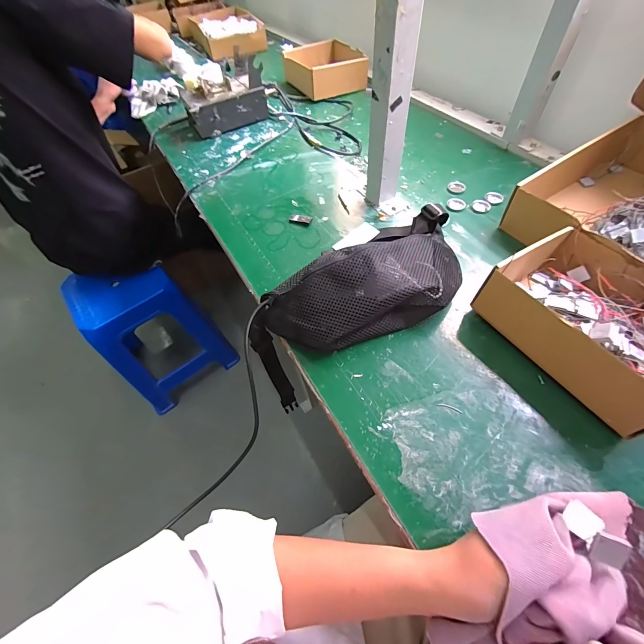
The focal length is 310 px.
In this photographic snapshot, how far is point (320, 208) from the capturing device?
1.893 feet

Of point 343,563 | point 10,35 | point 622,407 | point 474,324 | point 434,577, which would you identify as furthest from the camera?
point 10,35

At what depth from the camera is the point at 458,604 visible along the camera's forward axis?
0.220 m

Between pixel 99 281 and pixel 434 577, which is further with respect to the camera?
pixel 99 281

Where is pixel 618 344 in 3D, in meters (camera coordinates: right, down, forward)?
(0.322, 0.024, 0.341)

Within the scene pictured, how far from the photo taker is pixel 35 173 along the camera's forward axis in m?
0.694

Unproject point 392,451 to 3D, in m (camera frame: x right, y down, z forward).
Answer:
(0.074, 0.136, 0.330)

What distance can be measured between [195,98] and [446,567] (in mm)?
952

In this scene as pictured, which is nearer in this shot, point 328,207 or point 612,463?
point 612,463

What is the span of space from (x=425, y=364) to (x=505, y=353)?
0.325 ft

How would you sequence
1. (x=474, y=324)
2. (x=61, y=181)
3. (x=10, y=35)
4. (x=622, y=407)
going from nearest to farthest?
(x=622, y=407), (x=474, y=324), (x=10, y=35), (x=61, y=181)

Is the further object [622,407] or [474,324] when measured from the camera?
[474,324]

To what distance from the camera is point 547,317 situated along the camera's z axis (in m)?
0.332

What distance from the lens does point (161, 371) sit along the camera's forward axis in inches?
59.14

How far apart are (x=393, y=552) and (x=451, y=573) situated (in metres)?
0.045

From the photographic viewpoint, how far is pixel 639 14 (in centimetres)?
50.0

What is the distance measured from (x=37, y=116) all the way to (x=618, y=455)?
1.077 metres

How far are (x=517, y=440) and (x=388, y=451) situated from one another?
0.135 metres

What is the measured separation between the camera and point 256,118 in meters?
0.798

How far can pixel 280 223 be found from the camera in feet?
1.832

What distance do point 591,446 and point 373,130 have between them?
0.489 meters

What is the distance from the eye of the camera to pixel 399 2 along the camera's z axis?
0.347m

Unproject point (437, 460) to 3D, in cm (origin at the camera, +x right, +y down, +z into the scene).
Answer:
(11.9, 14.3, 32.2)
